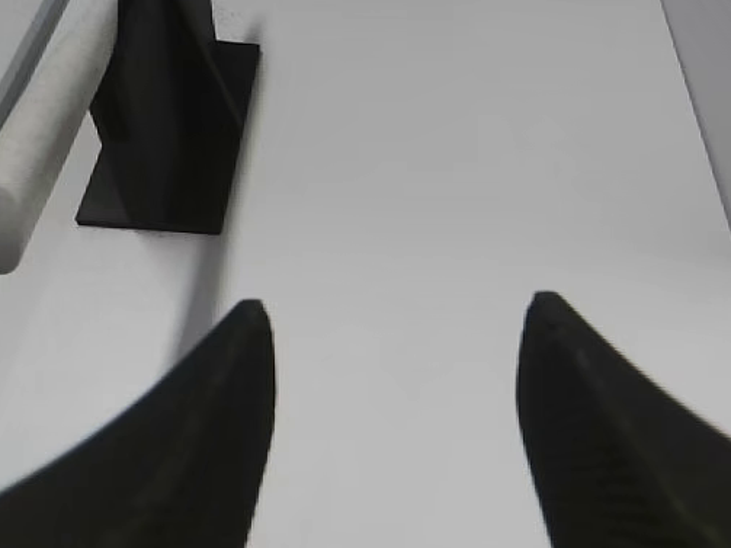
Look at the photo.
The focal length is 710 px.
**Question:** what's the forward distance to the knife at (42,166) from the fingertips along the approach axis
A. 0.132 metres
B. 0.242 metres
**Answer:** A

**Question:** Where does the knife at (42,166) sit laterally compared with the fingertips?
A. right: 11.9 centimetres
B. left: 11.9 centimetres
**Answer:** B

